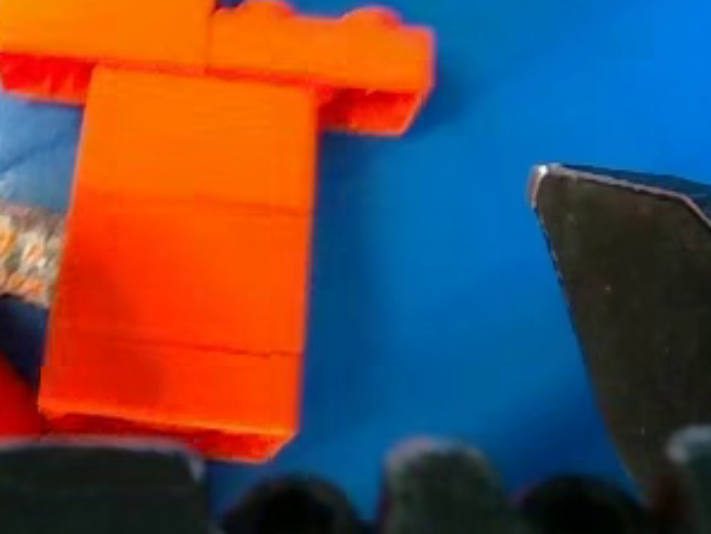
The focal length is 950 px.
[request] Check which of the spot at pixel column 707, row 195 and the battery at column 5, row 243 is farther from the camera.
1: the battery at column 5, row 243
2: the spot at pixel column 707, row 195
[reply] 1
[request] Please report the distance between the lens and the spot at pixel column 690, row 46.
1: 0.476 m
2: 0.074 m
3: 0.256 m
4: 0.138 m
[reply] 4
[request] Depth to the spot at pixel column 101, row 427, please.
1: 0.218 m
2: 0.107 m
3: 0.443 m
[reply] 2
[request] Checking: how far is the spot at pixel column 163, row 209 from my camera right now?
1: 0.048 m
2: 0.108 m
3: 0.032 m
4: 0.072 m
[reply] 2
[request] Taking 0.14 m as the threshold, is the spot at pixel column 175, row 322 beyond it from the camera?
1: Yes
2: No
[reply] 2
[request] i need the depth for the spot at pixel column 82, row 73
1: 0.215 m
2: 0.113 m
[reply] 2
[request] what depth is the spot at pixel column 180, row 307 at
1: 0.106 m
2: 0.065 m
3: 0.174 m
[reply] 1
